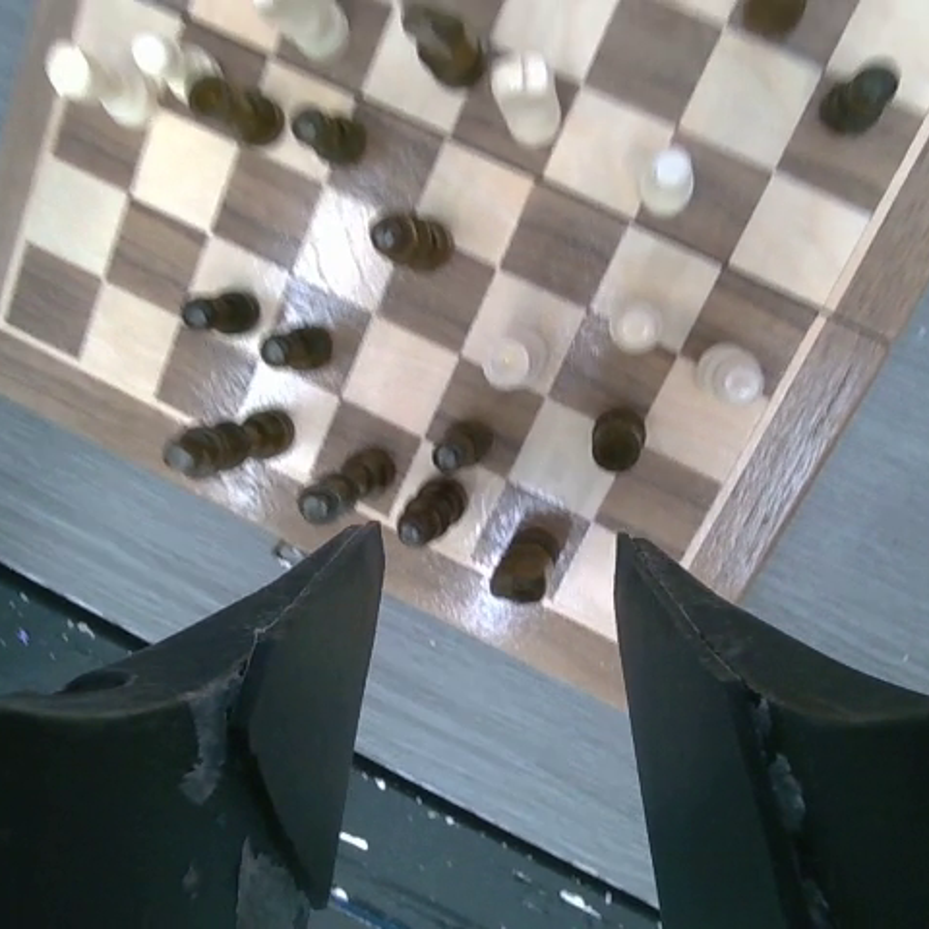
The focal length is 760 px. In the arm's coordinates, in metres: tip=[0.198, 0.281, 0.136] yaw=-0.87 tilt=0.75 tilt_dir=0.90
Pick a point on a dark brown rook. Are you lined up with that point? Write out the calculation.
Dark brown rook: pixel (525, 569)
Where the gripper would land, going straight down: (553, 480)
Offset right in the picture ≈ -0.004 m
Offset up in the picture ≈ -0.022 m
Picture right, in the arm's axes = (cos(yaw), sin(yaw)) = (cos(-0.87), sin(-0.87)) = (0.645, -0.764)
Picture up, in the arm's axes = (-sin(yaw), cos(yaw)) = (0.764, 0.645)
Move = offset right × picture right + offset up × picture up = -0.004 × (0.645, -0.764) + (-0.022) × (0.764, 0.645) = (-0.019, -0.011) m
Target = tip + move = (0.198, 0.281) + (-0.019, -0.011) = (0.179, 0.270) m
Length of the move = √((-0.019)² + (-0.011)²) = 0.022 m
Lined up (within 0.02 m)? 0.022 ≥ 0.02, so no
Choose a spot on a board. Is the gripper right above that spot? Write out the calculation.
Board: pixel (800, 256)
Where the gripper would land, going straight down: (553, 480)
Offset right in the picture ≈ 0.071 m
Offset up in the picture ≈ 0.068 m
Picture right, in the arm's axes = (cos(yaw), sin(yaw)) = (cos(-0.87), sin(-0.87)) = (0.645, -0.764)
Picture up, in the arm's axes = (-sin(yaw), cos(yaw)) = (0.764, 0.645)
Move = offset right × picture right + offset up × picture up = 0.071 × (0.645, -0.764) + 0.068 × (0.764, 0.645) = (0.098, -0.010) m
Target = tip + move = (0.198, 0.281) + (0.098, -0.010) = (0.296, 0.271) m
Length of the move = √(0.098² + (-0.010)²) = 0.099 m
Lined up (within 0.02 m)? 0.099 ≥ 0.02, so no
